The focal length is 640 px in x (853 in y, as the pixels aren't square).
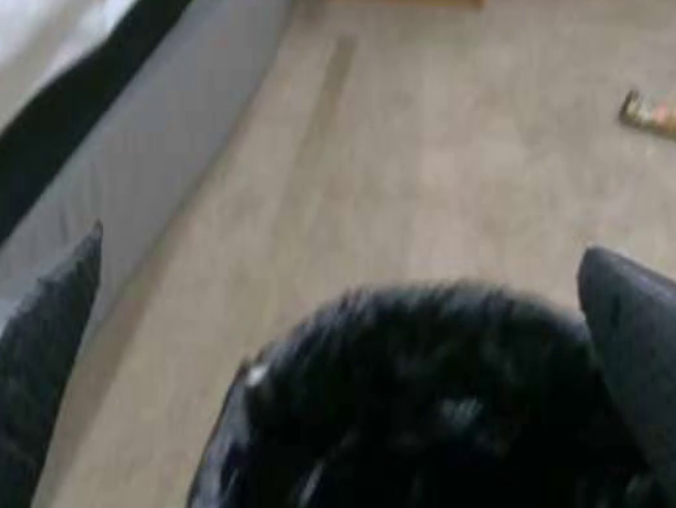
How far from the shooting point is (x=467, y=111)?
3.863ft

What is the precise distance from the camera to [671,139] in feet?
3.732

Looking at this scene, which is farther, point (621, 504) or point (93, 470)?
point (93, 470)

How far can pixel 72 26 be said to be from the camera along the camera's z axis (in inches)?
21.09

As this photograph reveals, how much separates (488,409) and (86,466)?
1.397 feet

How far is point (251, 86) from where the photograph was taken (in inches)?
45.88

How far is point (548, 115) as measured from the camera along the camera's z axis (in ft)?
3.867

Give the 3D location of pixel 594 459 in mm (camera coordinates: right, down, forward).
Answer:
(144, 87, 368)

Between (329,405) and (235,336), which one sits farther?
(235,336)

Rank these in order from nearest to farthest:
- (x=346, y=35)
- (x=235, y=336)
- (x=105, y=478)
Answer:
(x=105, y=478) → (x=235, y=336) → (x=346, y=35)

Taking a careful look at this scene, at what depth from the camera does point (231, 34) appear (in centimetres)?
104.6

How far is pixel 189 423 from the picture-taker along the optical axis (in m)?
0.667

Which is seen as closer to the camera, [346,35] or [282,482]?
[282,482]

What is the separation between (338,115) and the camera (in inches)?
45.42

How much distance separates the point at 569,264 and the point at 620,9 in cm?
89.2

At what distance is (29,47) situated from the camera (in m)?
0.467

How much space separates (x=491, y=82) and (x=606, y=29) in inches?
15.20

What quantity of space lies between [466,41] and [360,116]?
1.254 ft

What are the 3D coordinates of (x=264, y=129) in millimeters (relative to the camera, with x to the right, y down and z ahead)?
(-129, -162, 1107)

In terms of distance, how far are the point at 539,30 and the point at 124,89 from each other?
1022mm

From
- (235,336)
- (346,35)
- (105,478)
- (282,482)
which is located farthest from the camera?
(346,35)

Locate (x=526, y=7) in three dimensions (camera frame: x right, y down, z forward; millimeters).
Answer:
(445, -439, 1557)

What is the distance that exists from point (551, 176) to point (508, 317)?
0.719 meters
